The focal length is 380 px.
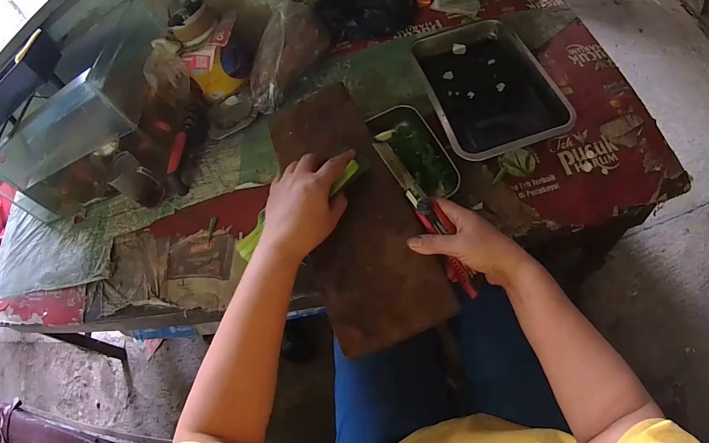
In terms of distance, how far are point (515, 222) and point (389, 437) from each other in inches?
14.45

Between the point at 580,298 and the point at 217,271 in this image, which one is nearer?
the point at 217,271

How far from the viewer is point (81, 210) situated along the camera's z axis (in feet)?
2.670

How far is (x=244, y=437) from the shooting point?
0.344 m

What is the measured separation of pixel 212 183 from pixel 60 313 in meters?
0.530

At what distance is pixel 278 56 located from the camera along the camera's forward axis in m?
0.698

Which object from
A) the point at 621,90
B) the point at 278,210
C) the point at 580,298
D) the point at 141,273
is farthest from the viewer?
the point at 580,298

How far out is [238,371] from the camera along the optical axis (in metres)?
0.358

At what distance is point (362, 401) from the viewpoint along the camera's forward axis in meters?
0.554

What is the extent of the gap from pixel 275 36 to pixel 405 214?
47.4cm

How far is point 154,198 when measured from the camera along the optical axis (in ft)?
2.381

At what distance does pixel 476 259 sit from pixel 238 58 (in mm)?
680

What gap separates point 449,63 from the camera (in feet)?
2.212

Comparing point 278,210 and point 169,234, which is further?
point 169,234

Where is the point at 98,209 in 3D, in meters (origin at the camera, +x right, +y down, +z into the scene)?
(-0.631, -0.016, 0.791)

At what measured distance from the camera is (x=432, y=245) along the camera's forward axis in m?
0.447

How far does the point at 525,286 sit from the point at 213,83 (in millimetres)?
733

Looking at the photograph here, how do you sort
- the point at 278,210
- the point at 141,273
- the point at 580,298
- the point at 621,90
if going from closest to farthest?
the point at 278,210 < the point at 621,90 < the point at 141,273 < the point at 580,298

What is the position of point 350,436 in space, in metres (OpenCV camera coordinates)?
(-0.008, 0.331, 0.522)

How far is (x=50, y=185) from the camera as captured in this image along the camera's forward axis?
0.829 meters

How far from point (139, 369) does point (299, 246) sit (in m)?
1.398

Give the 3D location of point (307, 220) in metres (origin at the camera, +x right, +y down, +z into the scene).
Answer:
(-0.053, -0.001, 0.436)

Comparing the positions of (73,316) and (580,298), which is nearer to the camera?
(73,316)
